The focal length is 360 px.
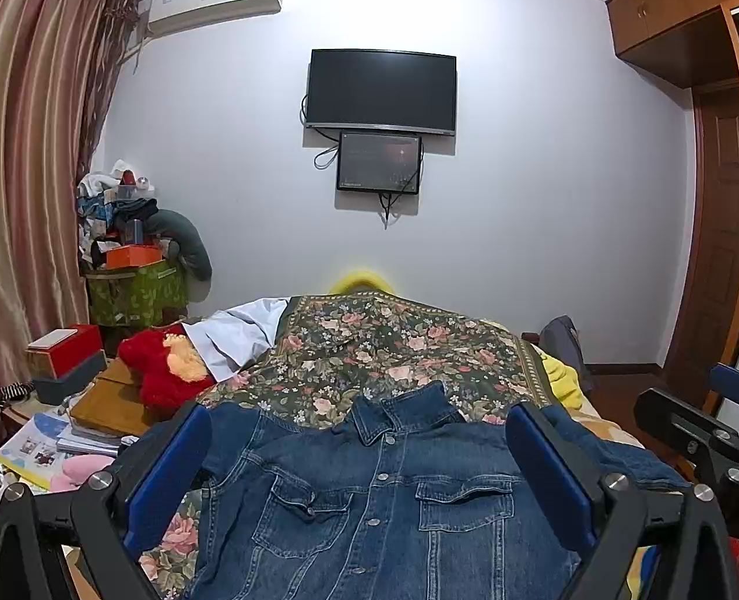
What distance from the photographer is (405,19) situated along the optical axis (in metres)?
1.50

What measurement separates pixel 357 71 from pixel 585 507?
190.5 cm

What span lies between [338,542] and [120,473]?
391 mm

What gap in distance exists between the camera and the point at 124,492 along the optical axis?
0.06m

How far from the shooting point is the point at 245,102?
164.8 cm

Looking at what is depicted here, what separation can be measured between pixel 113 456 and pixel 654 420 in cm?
89.6

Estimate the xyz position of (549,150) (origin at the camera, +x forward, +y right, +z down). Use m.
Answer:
(1.654, 0.988, -0.818)

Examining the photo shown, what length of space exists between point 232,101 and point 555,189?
6.021 feet

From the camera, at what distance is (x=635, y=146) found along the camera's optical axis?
5.262 feet

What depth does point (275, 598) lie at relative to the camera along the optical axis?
27.6cm

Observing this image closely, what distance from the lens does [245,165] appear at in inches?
68.56

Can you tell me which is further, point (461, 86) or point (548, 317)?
point (548, 317)

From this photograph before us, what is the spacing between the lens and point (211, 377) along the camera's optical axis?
2.462ft

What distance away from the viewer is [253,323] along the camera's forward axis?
1.02 meters

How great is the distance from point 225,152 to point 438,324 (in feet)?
4.83

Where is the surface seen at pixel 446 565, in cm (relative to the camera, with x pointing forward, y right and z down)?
(26.8, 7.6, 25.5)

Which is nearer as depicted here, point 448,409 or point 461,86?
point 448,409

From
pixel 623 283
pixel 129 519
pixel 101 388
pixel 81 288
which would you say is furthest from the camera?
pixel 623 283

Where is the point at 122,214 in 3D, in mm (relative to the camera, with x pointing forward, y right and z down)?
(1469, -1255, -445)

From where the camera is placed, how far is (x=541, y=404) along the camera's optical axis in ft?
2.10

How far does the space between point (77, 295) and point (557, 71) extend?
288.1cm

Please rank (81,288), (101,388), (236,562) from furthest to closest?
1. (81,288)
2. (101,388)
3. (236,562)

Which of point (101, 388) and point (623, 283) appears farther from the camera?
point (623, 283)
